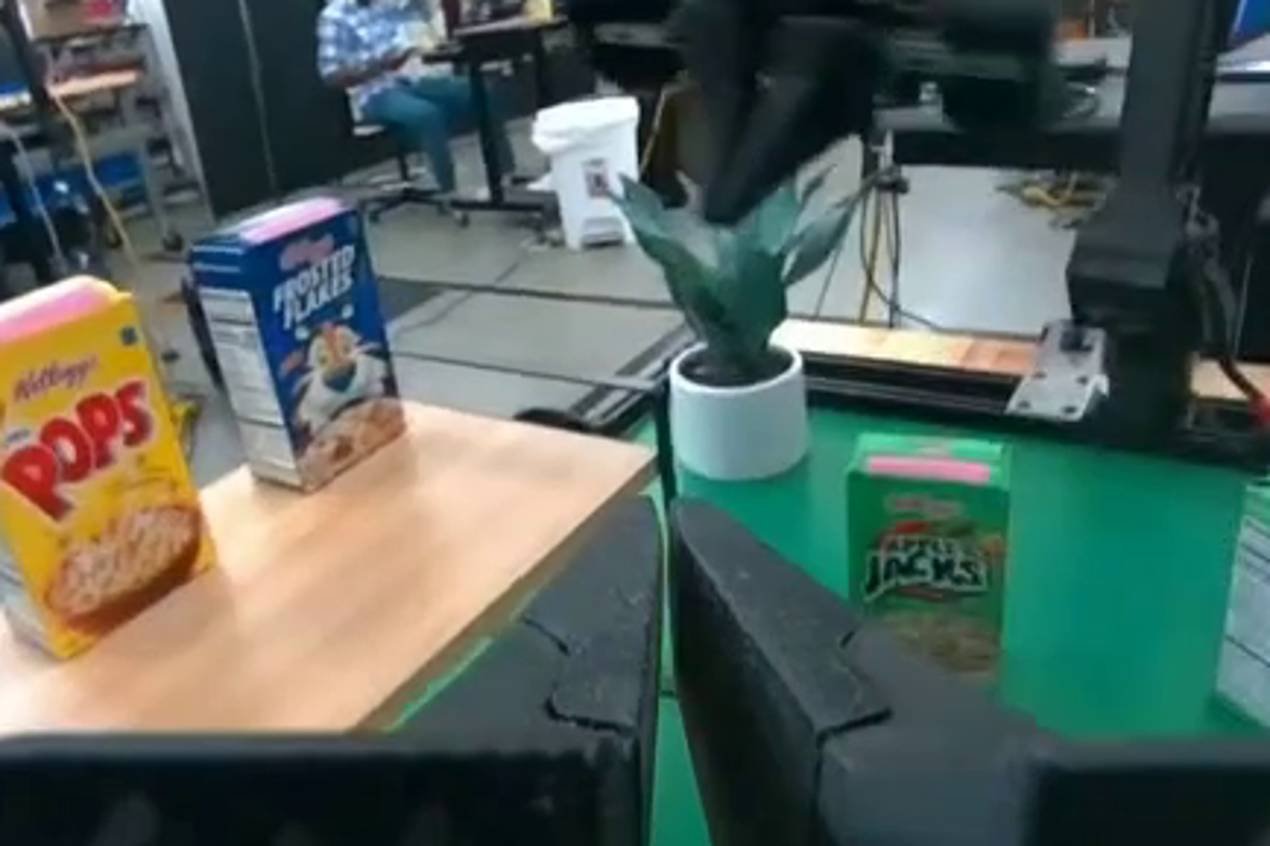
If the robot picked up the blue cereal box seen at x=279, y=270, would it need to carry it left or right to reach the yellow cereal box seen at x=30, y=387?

Left.

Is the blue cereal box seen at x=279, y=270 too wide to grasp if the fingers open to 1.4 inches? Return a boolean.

True

